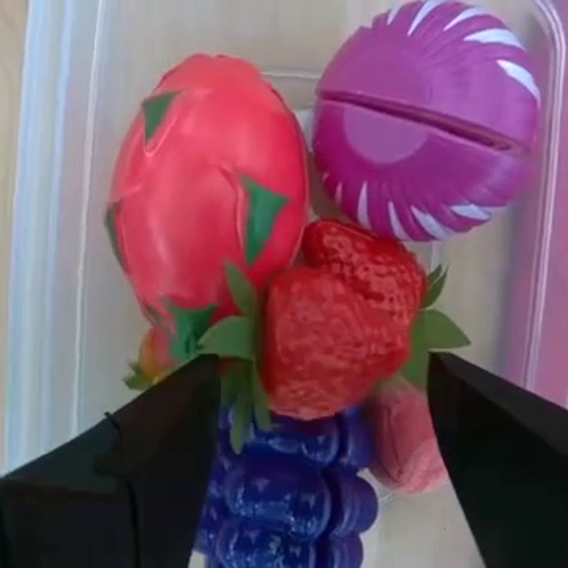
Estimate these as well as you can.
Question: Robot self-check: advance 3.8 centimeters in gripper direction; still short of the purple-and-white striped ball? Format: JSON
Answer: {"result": false}

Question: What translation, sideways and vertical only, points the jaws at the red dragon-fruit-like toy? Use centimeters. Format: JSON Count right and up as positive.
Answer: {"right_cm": -2.5, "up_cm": 4.1}

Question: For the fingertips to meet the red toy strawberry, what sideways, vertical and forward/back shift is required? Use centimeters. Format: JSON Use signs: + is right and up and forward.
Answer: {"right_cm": 0.2, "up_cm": 0.9, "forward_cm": 0.4}

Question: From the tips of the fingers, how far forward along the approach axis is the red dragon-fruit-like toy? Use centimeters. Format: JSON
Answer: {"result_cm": 1.0}

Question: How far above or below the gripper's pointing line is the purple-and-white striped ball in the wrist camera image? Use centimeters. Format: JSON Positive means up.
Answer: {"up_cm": 5.1}

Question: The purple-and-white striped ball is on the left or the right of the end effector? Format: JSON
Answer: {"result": "right"}

